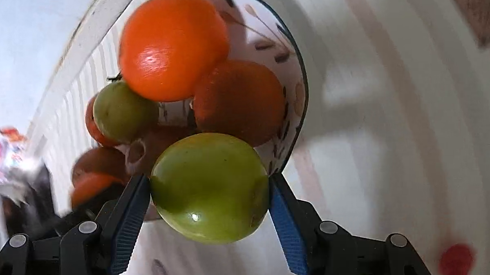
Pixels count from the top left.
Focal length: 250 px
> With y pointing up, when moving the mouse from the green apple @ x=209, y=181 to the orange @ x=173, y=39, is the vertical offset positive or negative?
positive
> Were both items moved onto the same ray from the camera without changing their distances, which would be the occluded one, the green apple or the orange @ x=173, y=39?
the orange
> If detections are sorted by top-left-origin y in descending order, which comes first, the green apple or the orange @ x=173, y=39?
the green apple
